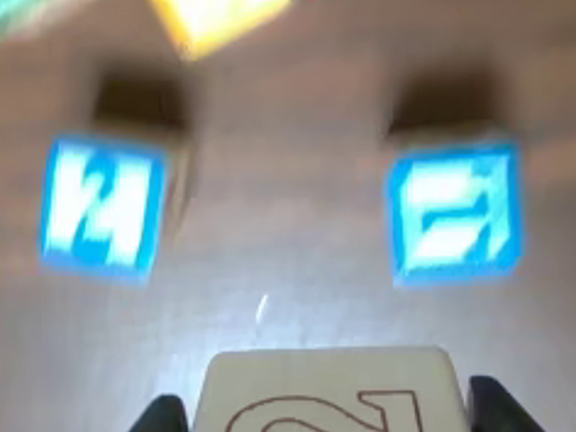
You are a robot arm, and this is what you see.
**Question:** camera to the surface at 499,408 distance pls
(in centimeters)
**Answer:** I'd estimate 8.4 centimeters.

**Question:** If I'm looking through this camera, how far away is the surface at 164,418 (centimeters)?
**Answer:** Maybe 8.8 centimeters.

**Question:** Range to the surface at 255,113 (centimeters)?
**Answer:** About 22.1 centimeters from the camera.

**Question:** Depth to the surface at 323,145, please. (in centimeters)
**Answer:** Looks like 22.1 centimeters.

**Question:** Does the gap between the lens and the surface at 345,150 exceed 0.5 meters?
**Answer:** no

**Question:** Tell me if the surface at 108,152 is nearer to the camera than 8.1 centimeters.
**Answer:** no

